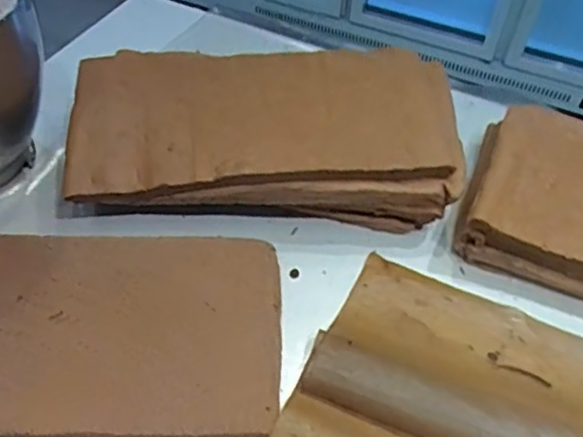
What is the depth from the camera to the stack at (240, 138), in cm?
63.8
